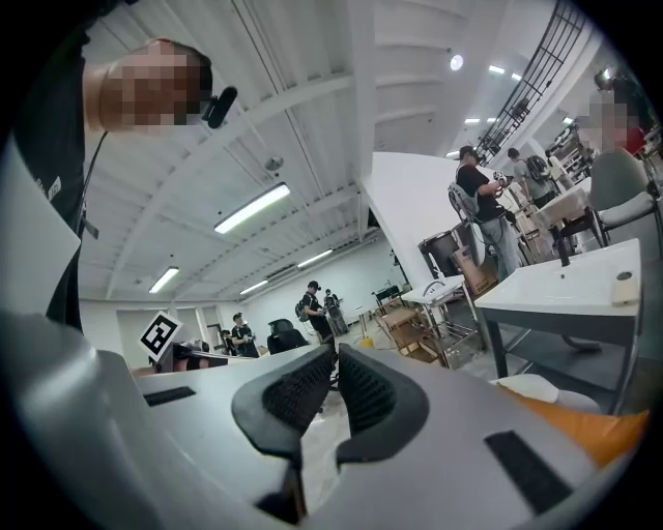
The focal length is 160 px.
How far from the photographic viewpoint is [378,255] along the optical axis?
4.523 meters

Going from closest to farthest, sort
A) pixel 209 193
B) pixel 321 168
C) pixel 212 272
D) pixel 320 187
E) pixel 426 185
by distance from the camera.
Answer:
1. pixel 209 193
2. pixel 321 168
3. pixel 320 187
4. pixel 426 185
5. pixel 212 272

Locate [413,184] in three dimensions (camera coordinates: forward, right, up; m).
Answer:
(2.969, 1.670, 1.781)

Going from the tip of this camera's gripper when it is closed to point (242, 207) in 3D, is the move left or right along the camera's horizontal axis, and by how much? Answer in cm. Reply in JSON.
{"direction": "left", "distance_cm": 125.4}

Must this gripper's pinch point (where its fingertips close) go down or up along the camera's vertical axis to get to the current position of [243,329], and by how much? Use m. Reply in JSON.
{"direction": "down", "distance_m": 1.392}

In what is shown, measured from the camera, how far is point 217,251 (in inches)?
115.63

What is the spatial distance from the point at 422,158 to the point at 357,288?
12.721 feet

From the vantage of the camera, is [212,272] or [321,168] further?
[212,272]

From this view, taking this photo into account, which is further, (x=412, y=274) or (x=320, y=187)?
(x=320, y=187)

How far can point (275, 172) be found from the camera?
74.83 inches

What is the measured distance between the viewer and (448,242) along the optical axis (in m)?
2.185

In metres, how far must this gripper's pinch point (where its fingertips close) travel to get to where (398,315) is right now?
1.741

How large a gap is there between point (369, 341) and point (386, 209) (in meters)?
2.116

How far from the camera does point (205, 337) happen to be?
4041 mm

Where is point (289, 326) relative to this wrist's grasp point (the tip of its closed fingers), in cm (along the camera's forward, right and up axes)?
(154.8, -51.6, -61.2)

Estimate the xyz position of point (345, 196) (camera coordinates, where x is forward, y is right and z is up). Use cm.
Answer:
(285.3, 17.3, 136.1)

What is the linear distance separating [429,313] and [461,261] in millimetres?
1222

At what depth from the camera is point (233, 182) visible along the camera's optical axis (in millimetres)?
1727

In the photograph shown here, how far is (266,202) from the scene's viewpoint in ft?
6.334

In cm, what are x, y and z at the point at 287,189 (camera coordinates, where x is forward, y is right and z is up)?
(188.2, -63.9, 100.9)

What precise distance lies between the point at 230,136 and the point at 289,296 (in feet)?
13.645

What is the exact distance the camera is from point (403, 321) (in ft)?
4.499

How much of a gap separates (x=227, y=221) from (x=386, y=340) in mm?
3343

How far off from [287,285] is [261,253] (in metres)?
1.324

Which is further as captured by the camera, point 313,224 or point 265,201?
point 313,224

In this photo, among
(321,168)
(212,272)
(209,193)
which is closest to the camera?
(209,193)

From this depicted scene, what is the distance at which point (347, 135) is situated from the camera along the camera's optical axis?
5.683 feet
